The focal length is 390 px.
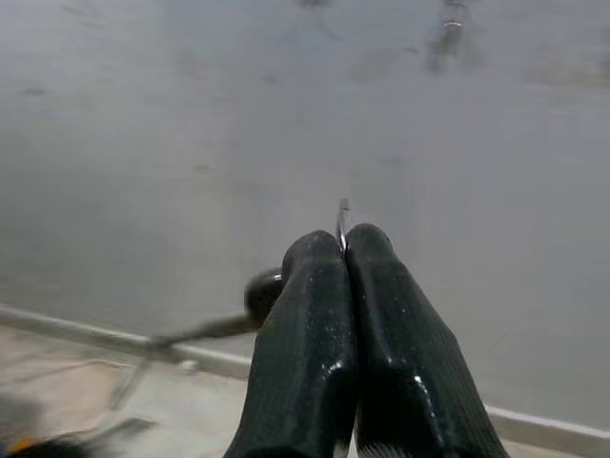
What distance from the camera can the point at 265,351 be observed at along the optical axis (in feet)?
0.197

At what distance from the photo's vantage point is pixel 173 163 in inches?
32.34

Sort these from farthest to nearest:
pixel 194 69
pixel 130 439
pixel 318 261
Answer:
1. pixel 130 439
2. pixel 194 69
3. pixel 318 261

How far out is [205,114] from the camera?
0.772 metres

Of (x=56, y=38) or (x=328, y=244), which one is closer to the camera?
(x=328, y=244)

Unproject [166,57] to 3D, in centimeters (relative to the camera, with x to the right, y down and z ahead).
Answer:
(-26.7, -32.4, 75.4)

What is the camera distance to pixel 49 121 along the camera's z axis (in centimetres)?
84.8

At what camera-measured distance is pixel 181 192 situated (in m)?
0.845

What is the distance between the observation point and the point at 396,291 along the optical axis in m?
0.067

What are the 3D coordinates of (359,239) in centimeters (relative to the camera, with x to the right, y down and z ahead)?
(1.3, 0.4, 8.8)

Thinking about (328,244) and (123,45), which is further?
(123,45)

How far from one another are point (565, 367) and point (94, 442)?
3.524 feet

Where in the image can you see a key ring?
(340,215)

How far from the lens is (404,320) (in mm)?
61

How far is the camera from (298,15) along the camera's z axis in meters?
0.636

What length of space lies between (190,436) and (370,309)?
104.0 cm

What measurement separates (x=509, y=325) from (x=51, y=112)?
3.494ft

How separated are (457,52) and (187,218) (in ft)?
2.048
